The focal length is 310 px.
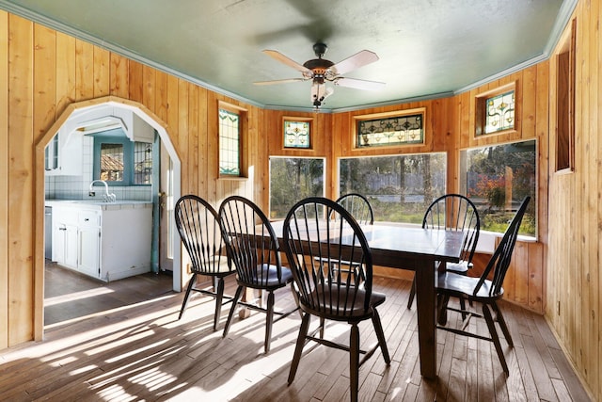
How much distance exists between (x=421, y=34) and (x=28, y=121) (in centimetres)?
311

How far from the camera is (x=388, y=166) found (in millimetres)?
4496

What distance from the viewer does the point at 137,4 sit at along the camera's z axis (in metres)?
2.17

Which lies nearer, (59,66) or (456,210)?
(59,66)

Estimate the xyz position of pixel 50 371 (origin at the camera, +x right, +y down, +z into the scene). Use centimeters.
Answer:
(-158, 107, 195)

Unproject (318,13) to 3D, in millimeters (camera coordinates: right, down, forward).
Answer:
(126, -1351, 2232)

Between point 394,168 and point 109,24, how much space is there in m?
3.61

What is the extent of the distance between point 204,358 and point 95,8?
260cm

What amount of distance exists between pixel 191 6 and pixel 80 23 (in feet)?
3.21

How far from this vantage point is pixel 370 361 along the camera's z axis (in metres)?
2.10

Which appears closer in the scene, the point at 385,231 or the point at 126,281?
the point at 385,231

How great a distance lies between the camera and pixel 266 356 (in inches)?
84.5

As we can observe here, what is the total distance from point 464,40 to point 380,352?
262 centimetres

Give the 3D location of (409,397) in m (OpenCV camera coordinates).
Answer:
(0.60, 1.09, 1.72)

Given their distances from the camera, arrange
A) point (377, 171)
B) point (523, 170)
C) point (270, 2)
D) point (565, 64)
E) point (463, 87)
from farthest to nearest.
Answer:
point (377, 171), point (463, 87), point (523, 170), point (565, 64), point (270, 2)

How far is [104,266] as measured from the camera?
12.4 feet

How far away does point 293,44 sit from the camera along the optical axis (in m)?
2.75

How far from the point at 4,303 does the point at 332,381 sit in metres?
2.34

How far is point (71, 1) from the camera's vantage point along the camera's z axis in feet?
7.06

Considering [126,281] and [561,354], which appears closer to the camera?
[561,354]

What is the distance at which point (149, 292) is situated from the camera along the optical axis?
11.3ft

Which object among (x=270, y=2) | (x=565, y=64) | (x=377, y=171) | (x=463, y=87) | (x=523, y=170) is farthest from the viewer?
(x=377, y=171)

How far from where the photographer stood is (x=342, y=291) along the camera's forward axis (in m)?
2.00
